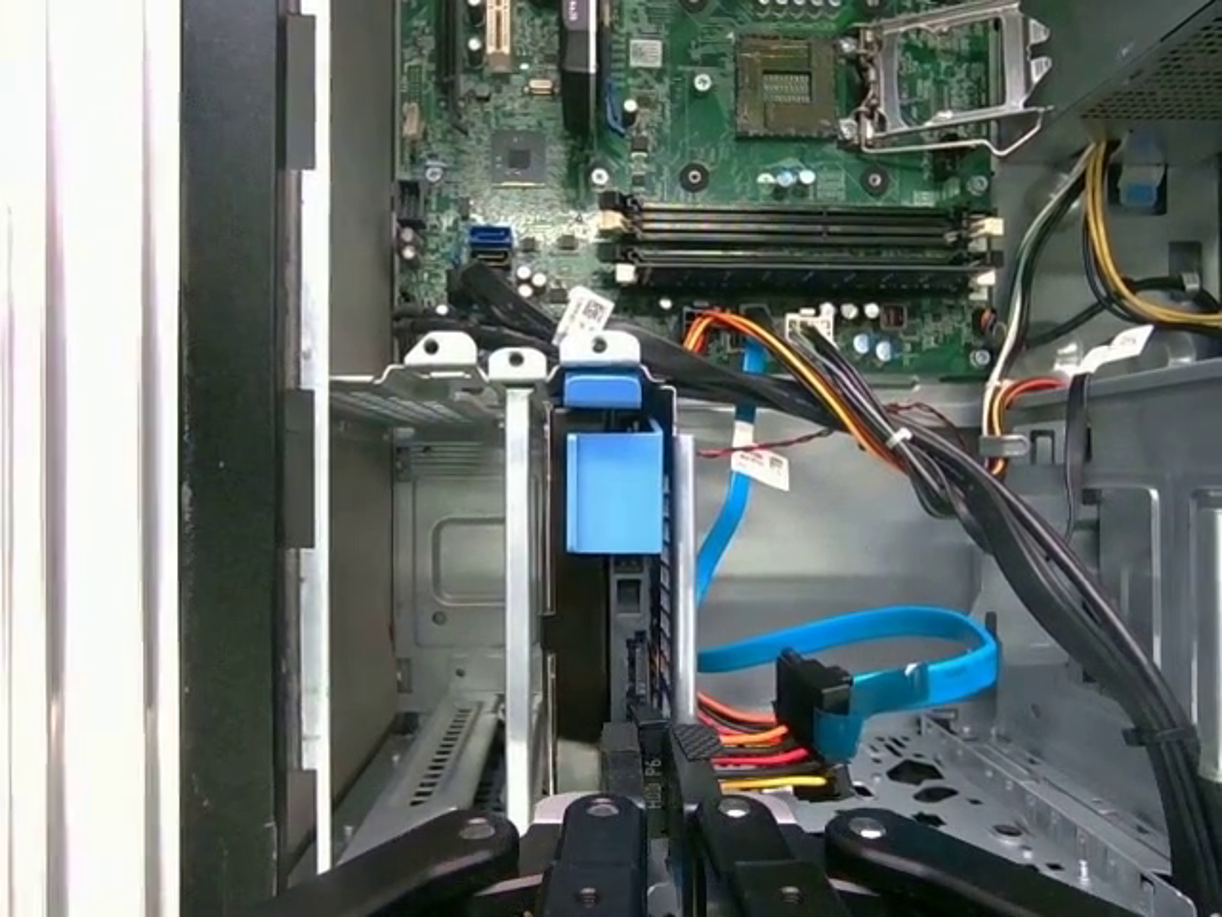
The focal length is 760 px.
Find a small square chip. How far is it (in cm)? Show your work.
Pixel: (787, 75)
Opposite edges: (737, 85), (835, 85)
Size in the image = 835 − 737 = 98 px
Actual size ≈ 4.0 cm
Depth = focal length × actual size / size in the image = 760 × 4.0 / 98 = 31.0 cm
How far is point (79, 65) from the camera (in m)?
0.319
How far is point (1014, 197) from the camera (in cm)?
32.2
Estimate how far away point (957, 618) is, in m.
0.173
